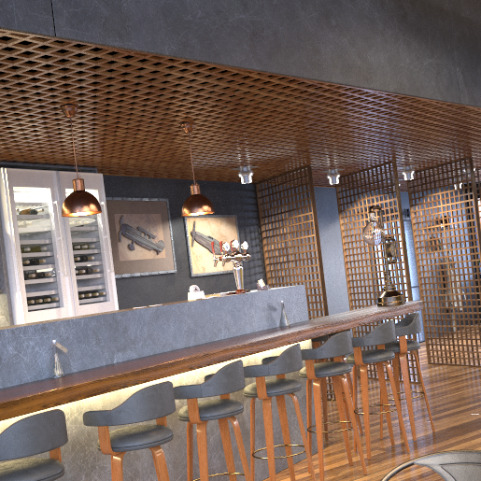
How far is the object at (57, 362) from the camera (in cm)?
451.7
